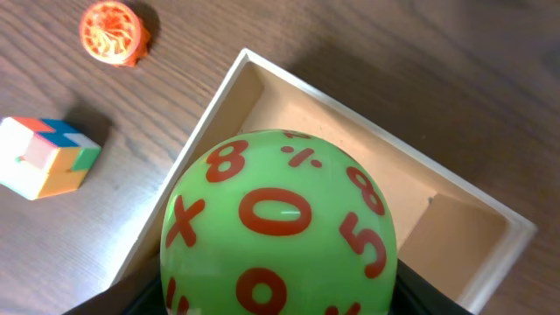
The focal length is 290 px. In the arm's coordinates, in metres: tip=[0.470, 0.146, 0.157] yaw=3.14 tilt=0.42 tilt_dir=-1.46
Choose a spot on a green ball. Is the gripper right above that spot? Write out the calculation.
Green ball: at (278, 241)
Where the gripper would land: (287, 191)
Error right in the image ≈ 0.003 m
Error up in the image ≈ 0.017 m, after correcting for the viewing angle (in raw pixels, the point is below the landing spot)
Image right, in the arm's axes = (cos(yaw), sin(yaw)) = (cos(3.14), sin(3.14)) = (-1.000, 0.002)
Image up, in the arm's axes = (-sin(yaw), cos(yaw)) = (-0.002, -1.000)
Move = error right × image right + error up × image up = 0.003 × (-1.000, 0.002) + 0.017 × (-0.002, -1.000) = (-0.003, -0.017) m
Goal = tip + move = (0.470, 0.146) + (-0.003, -0.017) = (0.467, 0.129) m
Length of the move = √((-0.003)² + (-0.017)²) = 0.017 m
Lined up (within 0.02 m)? 0.017 < 0.02, so yes
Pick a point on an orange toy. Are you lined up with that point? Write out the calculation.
Orange toy: at (114, 33)
Where the gripper would land: (287, 191)
Error right in the image ≈ -0.148 m
Error up in the image ≈ 0.137 m
Image right, in the arm's axes = (cos(yaw), sin(yaw)) = (cos(3.14), sin(3.14)) = (-1.000, 0.002)
Image up, in the arm's axes = (-sin(yaw), cos(yaw)) = (-0.002, -1.000)
Move = error right × image right + error up × image up = -0.148 × (-1.000, 0.002) + 0.137 × (-0.002, -1.000) = (0.148, -0.137) m
Goal = tip + move = (0.470, 0.146) + (0.148, -0.137) = (0.618, 0.009) m
Length of the move = √(0.148² + (-0.137)²) = 0.202 m
Lined up (within 0.02 m)? 0.202 ≥ 0.02, so no
